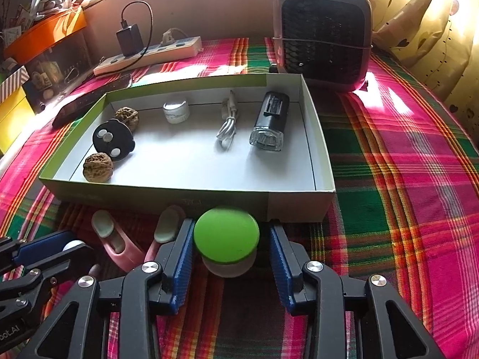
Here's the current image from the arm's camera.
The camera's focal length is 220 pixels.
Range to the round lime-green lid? 104mm
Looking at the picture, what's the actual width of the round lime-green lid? 32mm
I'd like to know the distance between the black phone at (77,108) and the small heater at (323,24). 372mm
